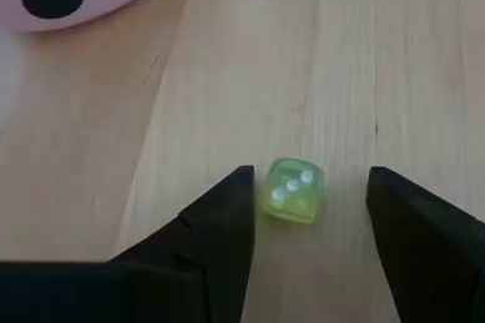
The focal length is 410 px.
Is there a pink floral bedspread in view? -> No
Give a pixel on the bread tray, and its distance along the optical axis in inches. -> The camera can't see the bread tray from here.
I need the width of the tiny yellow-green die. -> About 0.6 inches, judging by the image.
